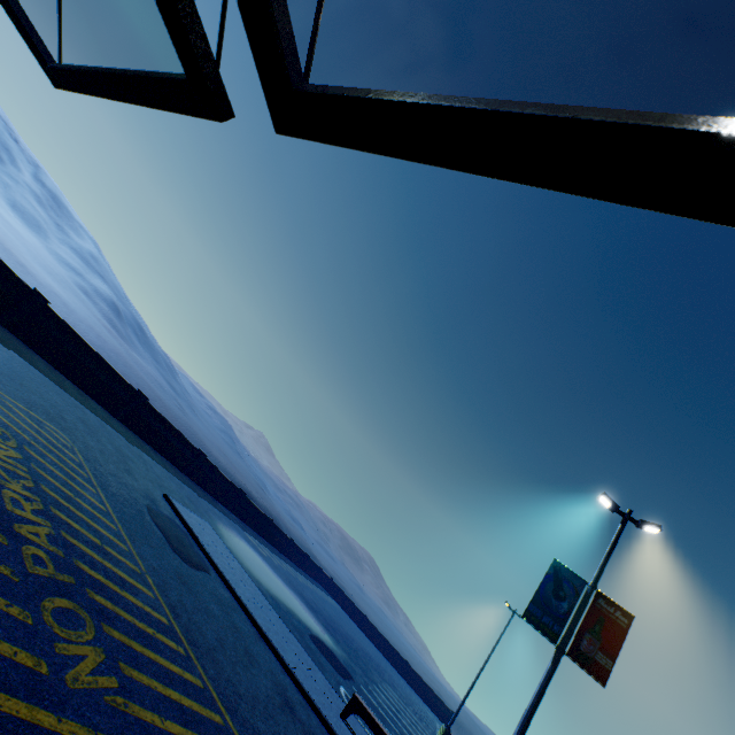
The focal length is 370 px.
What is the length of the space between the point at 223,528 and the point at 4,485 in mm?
14464

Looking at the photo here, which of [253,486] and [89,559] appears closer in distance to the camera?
[89,559]

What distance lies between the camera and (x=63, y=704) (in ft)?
11.0

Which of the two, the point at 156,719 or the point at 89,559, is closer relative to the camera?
the point at 156,719

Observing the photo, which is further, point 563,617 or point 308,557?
point 308,557

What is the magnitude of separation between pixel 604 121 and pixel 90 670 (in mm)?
6173

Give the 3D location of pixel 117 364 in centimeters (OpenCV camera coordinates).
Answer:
(-1893, -22, 2784)

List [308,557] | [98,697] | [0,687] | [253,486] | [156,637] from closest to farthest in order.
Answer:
[0,687], [98,697], [156,637], [308,557], [253,486]

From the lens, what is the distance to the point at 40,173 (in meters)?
56.1

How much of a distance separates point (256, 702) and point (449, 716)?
46.1 m

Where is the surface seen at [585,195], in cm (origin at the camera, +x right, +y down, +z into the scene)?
(84, -66, 142)

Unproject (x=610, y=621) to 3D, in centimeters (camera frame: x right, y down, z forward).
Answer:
(680, 712, 1028)

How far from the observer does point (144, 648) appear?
16.6ft

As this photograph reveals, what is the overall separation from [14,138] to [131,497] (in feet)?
238

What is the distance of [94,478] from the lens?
8.57 metres

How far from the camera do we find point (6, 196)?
40938 mm

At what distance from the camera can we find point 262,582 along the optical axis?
51.8 feet

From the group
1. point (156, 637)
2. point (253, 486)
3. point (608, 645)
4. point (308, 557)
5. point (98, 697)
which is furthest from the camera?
point (253, 486)

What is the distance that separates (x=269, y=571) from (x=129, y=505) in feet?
43.6

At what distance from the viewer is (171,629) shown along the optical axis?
19.9 ft

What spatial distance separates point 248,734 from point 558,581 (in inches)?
369

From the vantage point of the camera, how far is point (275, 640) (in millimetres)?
10117

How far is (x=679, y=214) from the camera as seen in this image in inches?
49.5
